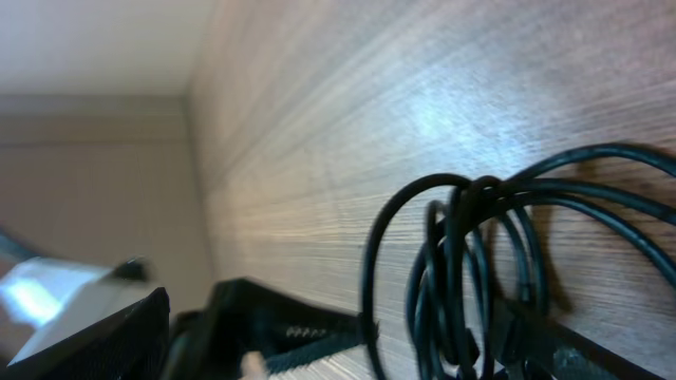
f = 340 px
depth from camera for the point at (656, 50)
124 millimeters
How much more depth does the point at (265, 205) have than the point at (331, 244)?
142 millimeters
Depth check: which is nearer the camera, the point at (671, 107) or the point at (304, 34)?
the point at (671, 107)
